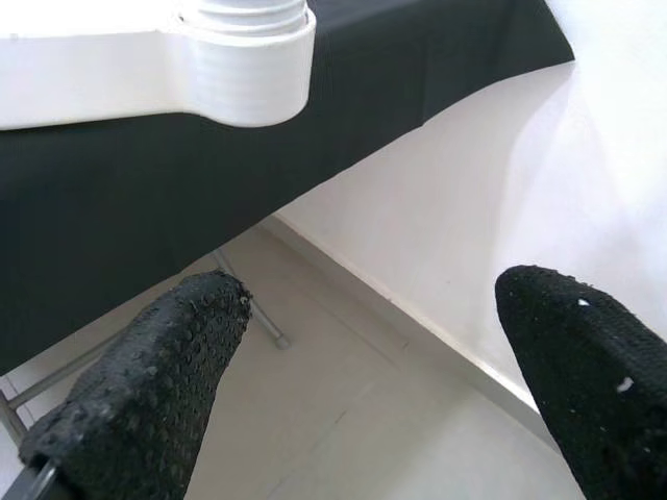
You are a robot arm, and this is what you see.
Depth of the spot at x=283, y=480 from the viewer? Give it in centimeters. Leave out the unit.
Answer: 80.2
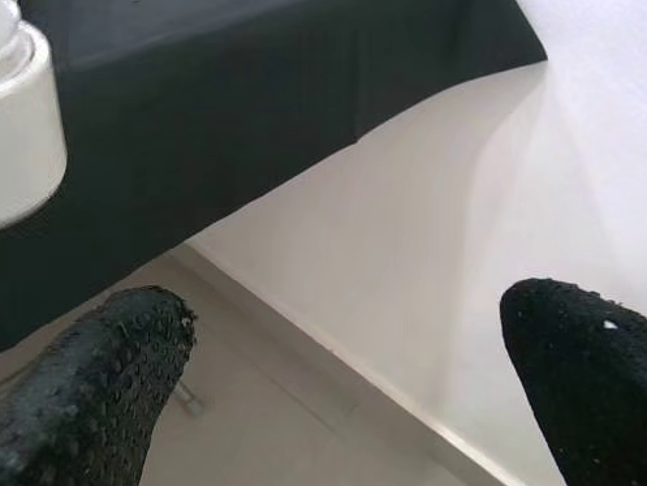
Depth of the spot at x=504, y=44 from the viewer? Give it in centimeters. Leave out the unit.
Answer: 48.8
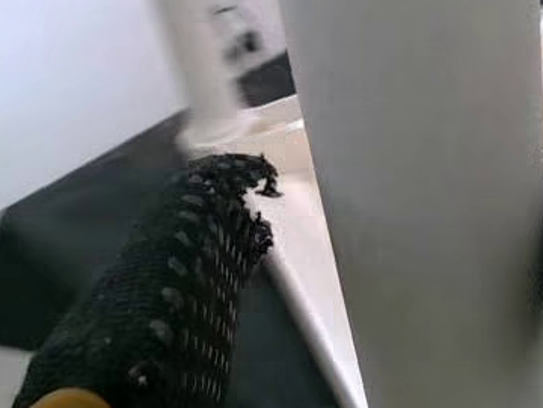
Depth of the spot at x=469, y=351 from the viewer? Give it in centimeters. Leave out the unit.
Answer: 8.3
